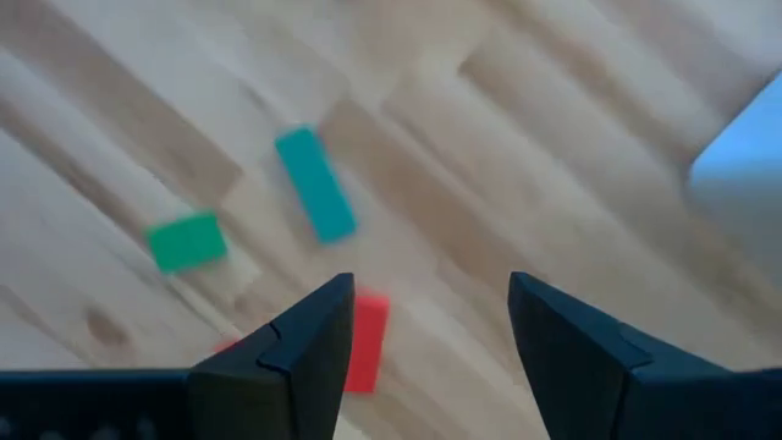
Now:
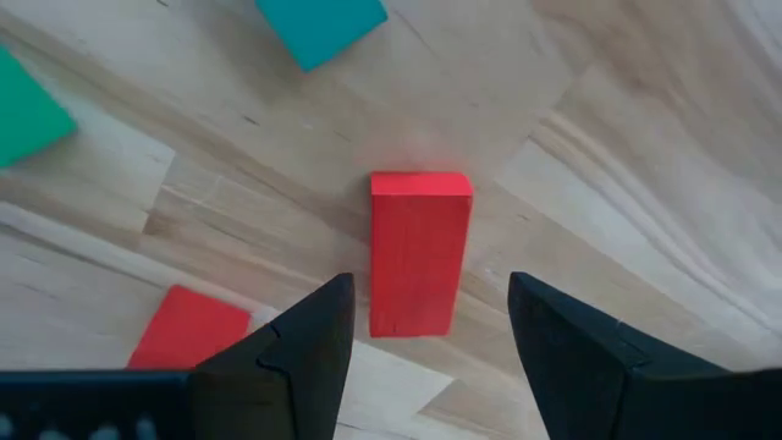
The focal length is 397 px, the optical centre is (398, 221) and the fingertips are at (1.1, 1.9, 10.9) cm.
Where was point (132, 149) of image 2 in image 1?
[245, 267]
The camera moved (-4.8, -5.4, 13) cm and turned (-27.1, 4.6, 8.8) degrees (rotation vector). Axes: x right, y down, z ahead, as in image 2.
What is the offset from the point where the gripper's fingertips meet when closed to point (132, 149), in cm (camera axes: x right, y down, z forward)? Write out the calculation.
Same point in image 1: (245, 267)
Lens distortion: small
With the camera's turn undone = (245, 267) rotated by (27.1, -4.6, -8.8) degrees = (193, 100)
Shift in x = 193 − 132 = 61 px
Pixels from centre = 193 − 398 = -205 px
Depth = (focal length × move right − pixels from centre × move ahead) ÷ shift = (397 × (-4.8) − (-205) × 13) ÷ 61 = (-1905.6 − (-2665)) ÷ 61 = 759.4 ÷ 61 = 12.4 cm
Right of the camera = (x − centre x) × depth ÷ focal length = (132 − 398) × 12.4 ÷ 397 = -8.3 cm
Down from the camera = (y − centre y) × depth ÷ focal length = (149 − 221) × 12.4 ÷ 397 = -2.2 cm
Offset = (right, down, depth) − fingertips = (-8.3, -2.2, 12.4) − (1.1, 1.9, 10.9) = (-9.4, -4.1, 1.5) cm
Between the fingers? no
